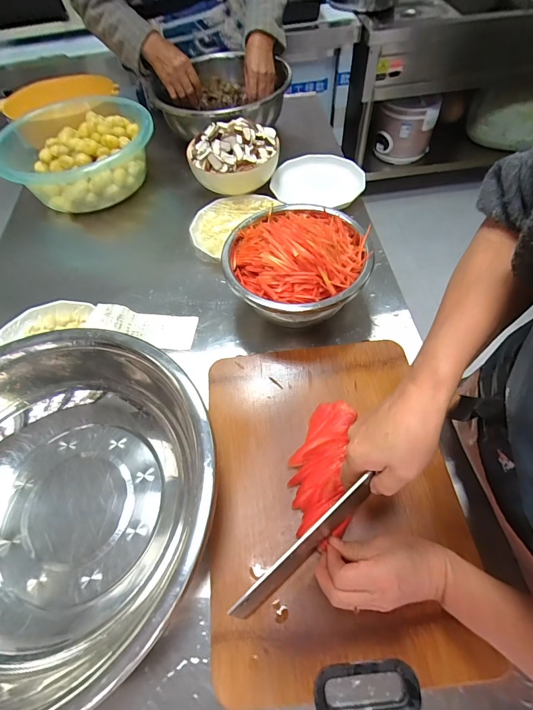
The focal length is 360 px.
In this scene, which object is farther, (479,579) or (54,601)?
(54,601)

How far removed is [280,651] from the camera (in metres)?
0.36

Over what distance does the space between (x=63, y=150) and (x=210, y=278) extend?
0.49 meters

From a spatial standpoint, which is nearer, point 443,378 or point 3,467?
point 443,378

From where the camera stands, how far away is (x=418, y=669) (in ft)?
1.12

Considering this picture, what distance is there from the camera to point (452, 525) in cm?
39.7

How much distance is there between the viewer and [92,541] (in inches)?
17.36

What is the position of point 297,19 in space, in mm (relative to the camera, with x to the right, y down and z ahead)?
(89, -966, 1024)

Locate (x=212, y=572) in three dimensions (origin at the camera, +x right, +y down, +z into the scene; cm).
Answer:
(-6.0, 24.0, 39.3)

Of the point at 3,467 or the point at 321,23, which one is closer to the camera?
the point at 3,467

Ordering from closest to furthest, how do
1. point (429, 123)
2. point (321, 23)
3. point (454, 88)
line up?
point (321, 23) < point (454, 88) < point (429, 123)

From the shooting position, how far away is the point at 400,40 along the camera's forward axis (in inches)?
41.37

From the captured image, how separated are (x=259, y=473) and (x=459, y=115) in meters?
1.74

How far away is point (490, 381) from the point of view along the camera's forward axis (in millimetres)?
376

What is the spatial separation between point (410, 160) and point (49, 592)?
1864 millimetres

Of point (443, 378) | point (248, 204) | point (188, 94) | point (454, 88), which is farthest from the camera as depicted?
point (454, 88)

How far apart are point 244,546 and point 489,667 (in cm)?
25.9

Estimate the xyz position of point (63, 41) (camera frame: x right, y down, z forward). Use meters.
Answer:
(-0.711, -1.102, 1.250)

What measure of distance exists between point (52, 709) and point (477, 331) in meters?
0.45

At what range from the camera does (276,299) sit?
0.51 m

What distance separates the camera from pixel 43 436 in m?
0.52

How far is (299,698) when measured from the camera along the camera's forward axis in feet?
1.11

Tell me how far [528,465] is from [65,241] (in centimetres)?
97.4
